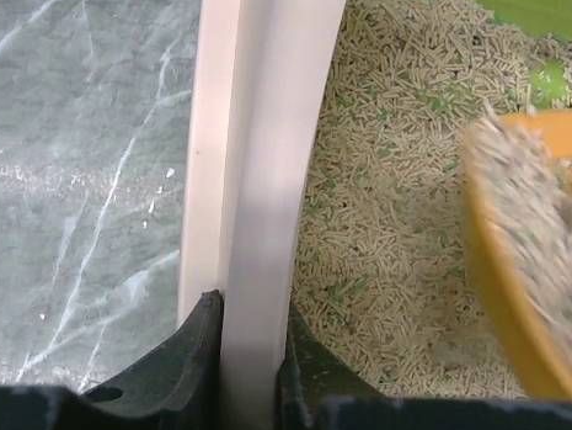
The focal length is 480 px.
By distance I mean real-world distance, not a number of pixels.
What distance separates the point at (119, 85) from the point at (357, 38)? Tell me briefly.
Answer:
My estimate is 12.5 cm.
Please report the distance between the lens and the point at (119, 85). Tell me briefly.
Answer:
It's roughly 24.4 cm from the lens.
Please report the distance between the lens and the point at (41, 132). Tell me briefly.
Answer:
It's roughly 23.6 cm from the lens.
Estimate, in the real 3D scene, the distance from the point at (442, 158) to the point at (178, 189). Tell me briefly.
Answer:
Somewhere around 14.0 cm.
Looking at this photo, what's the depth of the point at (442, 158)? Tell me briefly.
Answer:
Around 26.3 cm.
